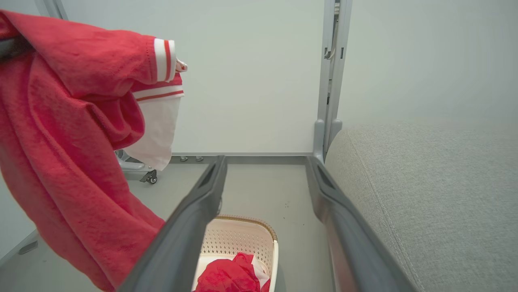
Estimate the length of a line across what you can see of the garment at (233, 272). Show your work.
Actual span ≈ 15.9 cm
Endpoints: (203, 272), (264, 272)
Span in the image = 264 - 203 = 61 px
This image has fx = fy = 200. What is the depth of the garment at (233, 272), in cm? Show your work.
Depth = focal length · actual span / span in the image = 200 · 15.9 / 61 = 52.1 cm
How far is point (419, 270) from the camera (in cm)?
21.3
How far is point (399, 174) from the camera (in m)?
0.326
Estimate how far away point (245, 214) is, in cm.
71.1
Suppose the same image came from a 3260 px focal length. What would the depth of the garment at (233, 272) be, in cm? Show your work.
Depth = focal length · actual span / span in the image = 3260 · 15.9 / 61 = 849.7 cm
